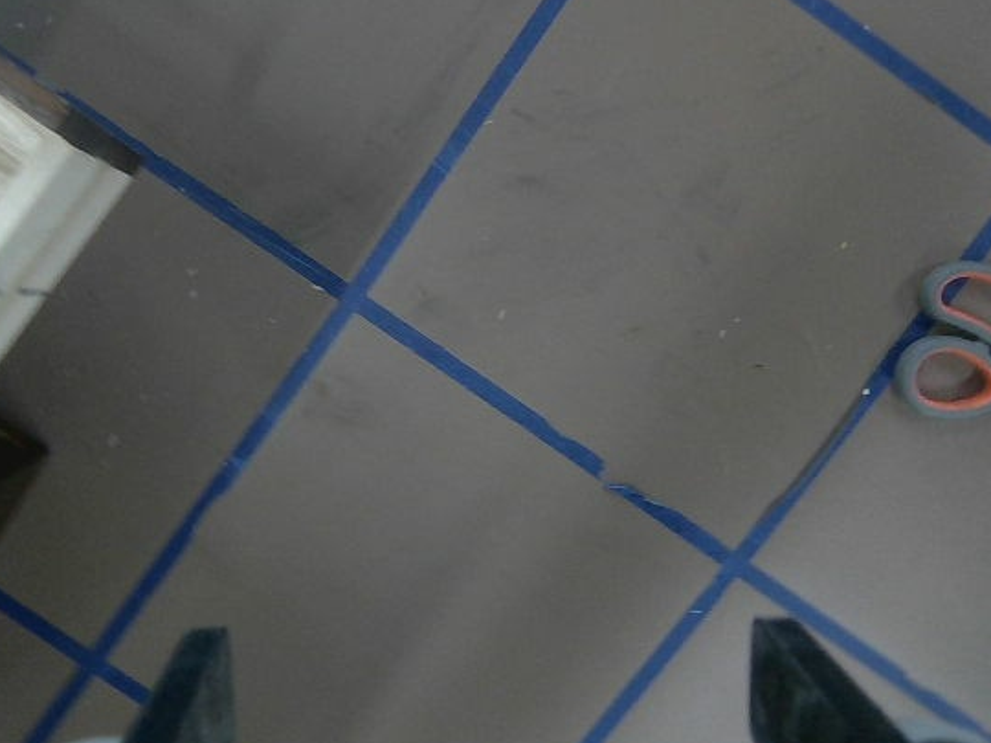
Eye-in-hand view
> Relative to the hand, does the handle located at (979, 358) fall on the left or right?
right
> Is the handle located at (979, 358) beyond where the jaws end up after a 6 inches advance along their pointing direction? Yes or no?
Yes
